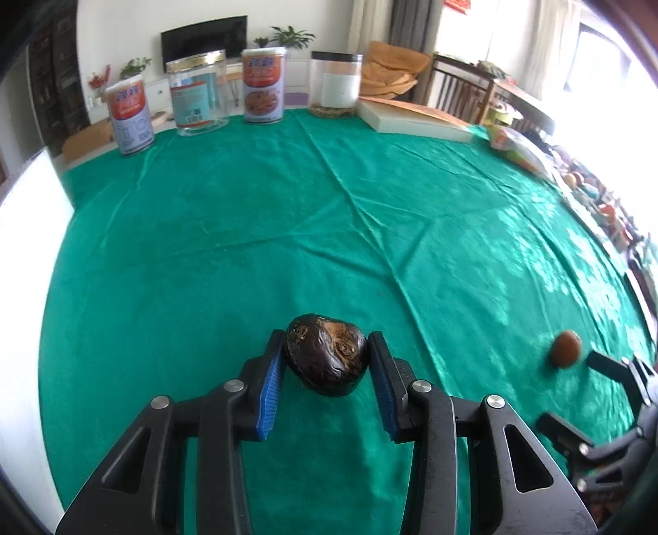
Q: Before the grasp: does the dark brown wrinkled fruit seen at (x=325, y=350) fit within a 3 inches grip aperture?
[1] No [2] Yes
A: 2
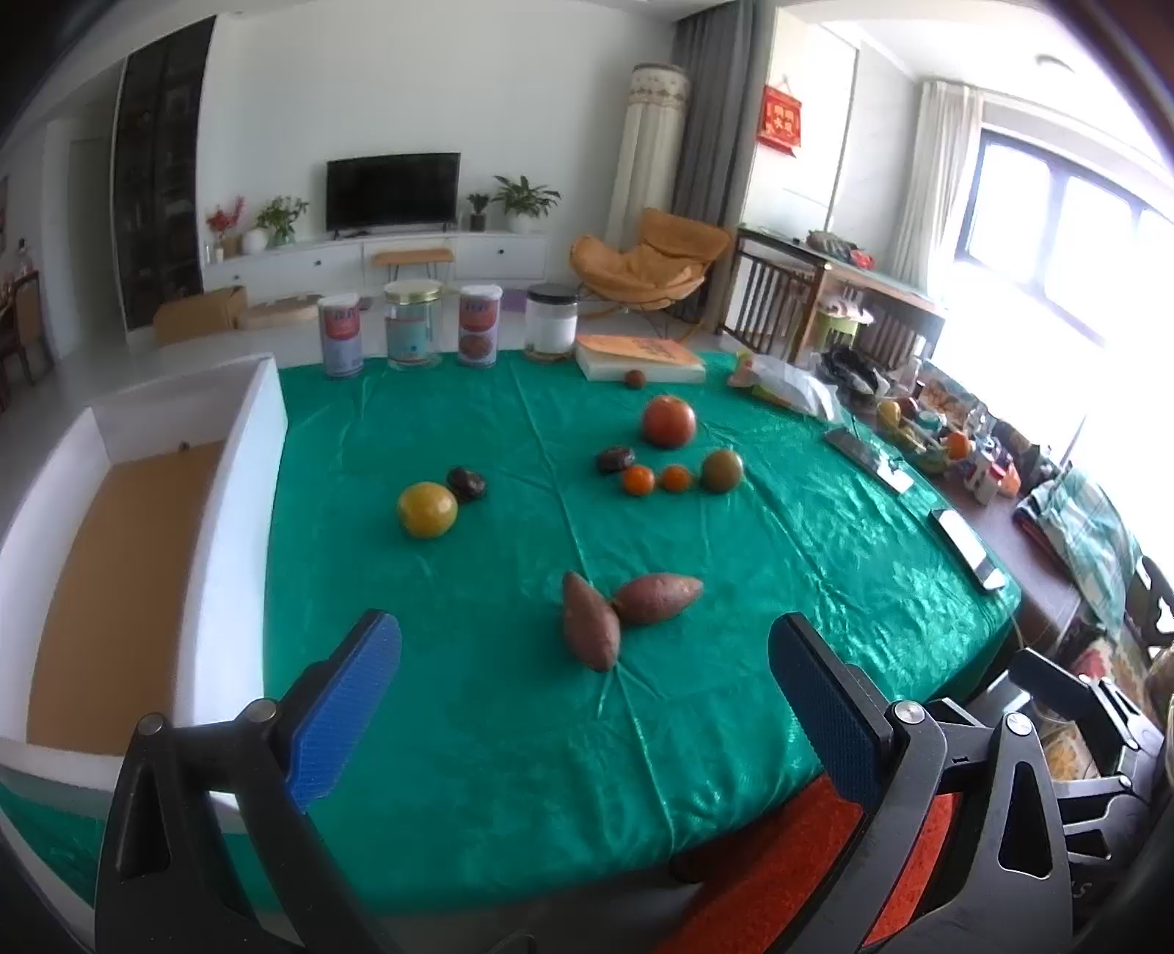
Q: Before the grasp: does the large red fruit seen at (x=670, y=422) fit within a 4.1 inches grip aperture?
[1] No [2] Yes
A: 2
